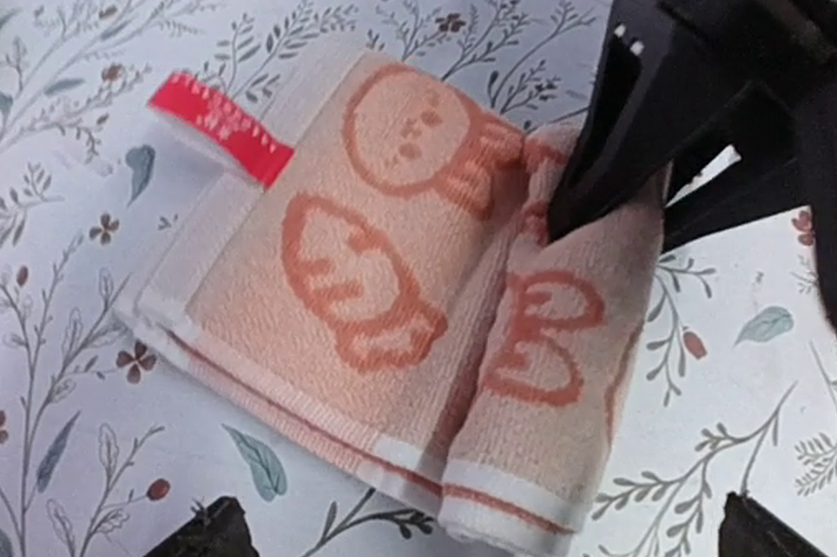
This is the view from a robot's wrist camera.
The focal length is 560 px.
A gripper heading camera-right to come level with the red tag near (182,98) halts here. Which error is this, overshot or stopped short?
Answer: Overshot.
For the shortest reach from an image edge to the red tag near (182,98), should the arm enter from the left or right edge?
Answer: Left.
